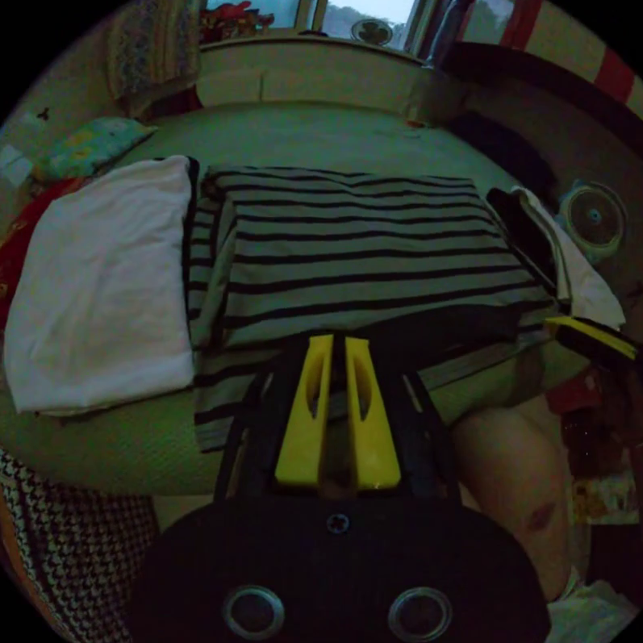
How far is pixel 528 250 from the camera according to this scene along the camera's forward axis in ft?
1.648

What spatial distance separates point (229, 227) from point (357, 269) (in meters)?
0.250

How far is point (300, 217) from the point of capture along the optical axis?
17.66 inches

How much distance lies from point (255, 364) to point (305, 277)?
0.163m

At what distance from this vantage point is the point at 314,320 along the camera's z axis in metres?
0.338

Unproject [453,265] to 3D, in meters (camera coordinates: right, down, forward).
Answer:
(0.278, -0.127, 0.430)

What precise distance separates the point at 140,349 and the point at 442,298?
20.23 inches

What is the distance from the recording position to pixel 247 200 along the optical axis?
1.421 feet

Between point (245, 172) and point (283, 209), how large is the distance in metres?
0.156

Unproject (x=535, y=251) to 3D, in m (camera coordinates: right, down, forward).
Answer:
(0.633, -0.244, 0.481)

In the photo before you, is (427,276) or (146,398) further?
(427,276)

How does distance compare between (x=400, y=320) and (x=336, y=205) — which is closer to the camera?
(x=400, y=320)

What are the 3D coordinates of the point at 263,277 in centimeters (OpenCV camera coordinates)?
(-9.6, -7.3, 37.0)

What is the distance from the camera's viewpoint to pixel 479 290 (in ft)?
1.307

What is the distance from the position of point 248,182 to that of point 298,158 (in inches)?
10.65

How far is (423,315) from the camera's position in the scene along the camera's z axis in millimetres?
350

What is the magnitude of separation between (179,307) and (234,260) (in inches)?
4.72

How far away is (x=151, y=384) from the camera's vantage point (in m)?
0.278

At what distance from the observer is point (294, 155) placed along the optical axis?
0.628 m

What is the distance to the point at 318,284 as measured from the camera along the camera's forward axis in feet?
1.233

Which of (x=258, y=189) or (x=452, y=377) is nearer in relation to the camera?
(x=452, y=377)
